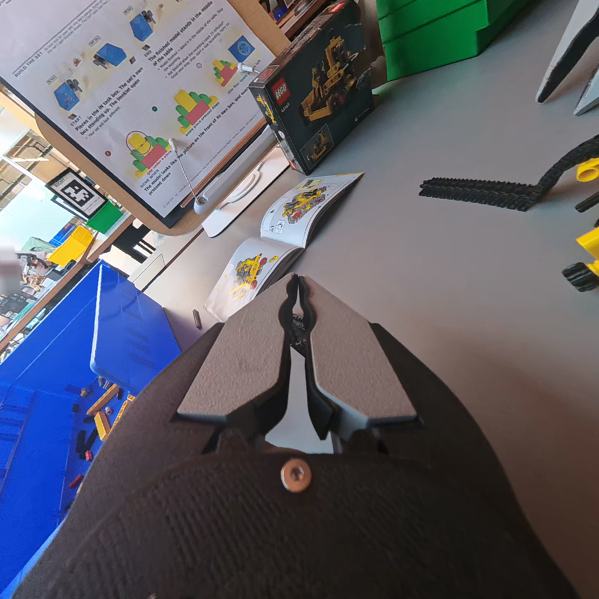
Prompt: depth from camera for the open instruction booklet near <285, 233>
[cm]
Response: 30.2 cm

Prompt: Tell me the distance between the open instruction booklet near <285, 233> and the grey table near <454, 356>. [cm]
Response: 22.2 cm

Prompt: Depth reading at the grey table near <454, 356>, in cm?
Response: 13.9 cm

Prompt: What's the distance to the spot at <450, 348> from the camera position, in cm?
Response: 14.2 cm

Prompt: From this vantage point, how far off is the spot at <519, 423>, in cm?
Response: 11.1 cm

Prompt: The spot at <526, 60> nearer to the lens than the spot at <267, 336>?
Response: no

